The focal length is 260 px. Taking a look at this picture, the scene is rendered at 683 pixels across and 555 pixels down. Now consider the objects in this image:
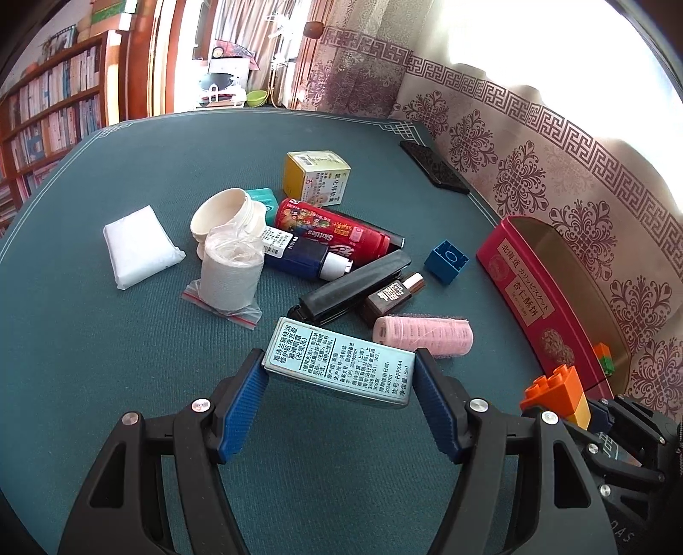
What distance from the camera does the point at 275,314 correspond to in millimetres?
173

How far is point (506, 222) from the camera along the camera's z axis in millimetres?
228

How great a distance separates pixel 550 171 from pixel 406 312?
0.335 meters

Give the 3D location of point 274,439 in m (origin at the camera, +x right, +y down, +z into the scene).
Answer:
(-0.034, 0.083, 0.122)

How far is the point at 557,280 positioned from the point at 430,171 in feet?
0.905

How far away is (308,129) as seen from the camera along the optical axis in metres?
0.402

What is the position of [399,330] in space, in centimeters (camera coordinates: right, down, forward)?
(3.8, 2.8, 15.7)

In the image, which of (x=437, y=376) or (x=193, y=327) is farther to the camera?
(x=193, y=327)

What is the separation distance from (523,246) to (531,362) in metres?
0.115

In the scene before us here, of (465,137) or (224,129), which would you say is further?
(465,137)

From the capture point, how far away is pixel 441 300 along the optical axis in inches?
8.57

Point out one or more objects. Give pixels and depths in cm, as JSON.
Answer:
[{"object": "pale blue labelled box", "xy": [340, 367], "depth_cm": 10.4}, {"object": "black phone", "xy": [433, 167], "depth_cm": 40.7}]

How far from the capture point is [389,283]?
19.2 centimetres

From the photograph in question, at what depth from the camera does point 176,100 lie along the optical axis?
1566 millimetres

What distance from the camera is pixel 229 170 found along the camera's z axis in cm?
27.3

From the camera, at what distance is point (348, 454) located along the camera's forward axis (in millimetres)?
125

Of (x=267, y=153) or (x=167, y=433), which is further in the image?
(x=267, y=153)

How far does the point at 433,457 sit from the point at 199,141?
1.487 feet
